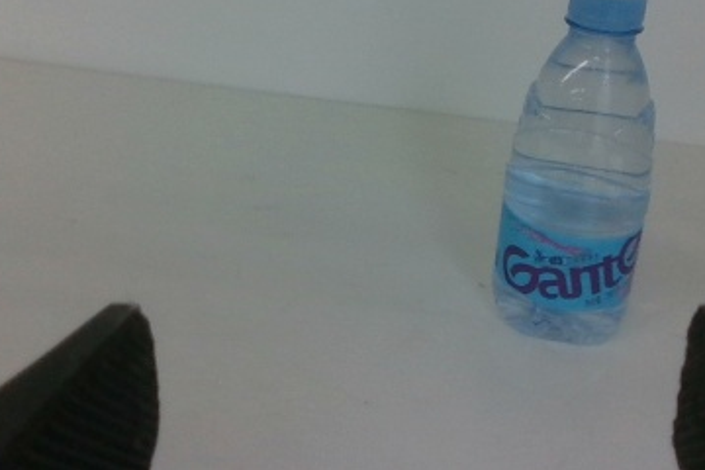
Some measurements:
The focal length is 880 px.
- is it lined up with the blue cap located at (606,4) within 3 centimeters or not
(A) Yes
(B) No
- B
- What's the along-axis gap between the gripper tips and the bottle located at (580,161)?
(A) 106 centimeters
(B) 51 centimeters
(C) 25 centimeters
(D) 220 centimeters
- C
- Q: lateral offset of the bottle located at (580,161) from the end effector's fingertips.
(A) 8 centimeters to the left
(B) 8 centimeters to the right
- B
